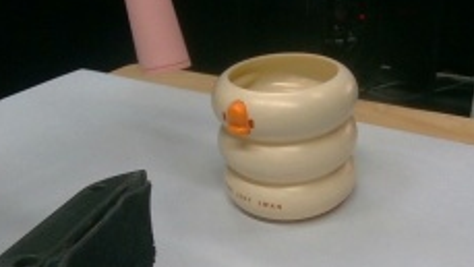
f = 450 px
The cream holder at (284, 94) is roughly 9.6 centimeters across.
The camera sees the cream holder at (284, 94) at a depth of 28.3 centimeters.
